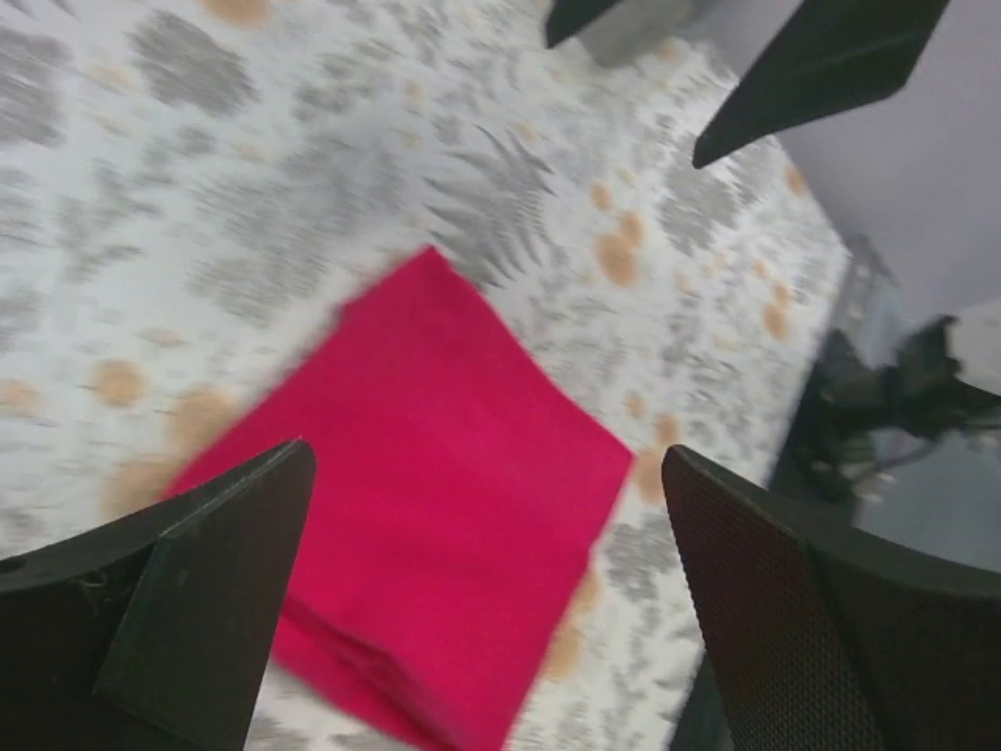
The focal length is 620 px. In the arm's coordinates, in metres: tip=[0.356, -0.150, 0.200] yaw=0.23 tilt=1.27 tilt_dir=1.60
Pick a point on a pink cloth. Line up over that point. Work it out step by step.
Pink cloth: pixel (466, 481)
Going straight down, the gripper lands at: (277, 520)
Offset right in the picture ~ 0.104 m
Offset up in the picture ~ 0.029 m
Picture right, in the arm's axes = (cos(yaw), sin(yaw)) = (cos(0.23), sin(0.23)) = (0.974, 0.228)
Picture up, in the arm's axes = (-sin(yaw), cos(yaw)) = (-0.228, 0.974)
Move = offset right * picture right + offset up * picture up = 0.104 * (0.974, 0.228) + 0.029 * (-0.228, 0.974) = (0.095, 0.052) m
Goal = tip + move = (0.356, -0.150) + (0.095, 0.052) = (0.451, -0.098) m
Distance to move = sqrt(0.095**2 + 0.052**2) = 0.108 m
Lined up before moving (within 0.02 m)? 0.108 >= 0.02, so no
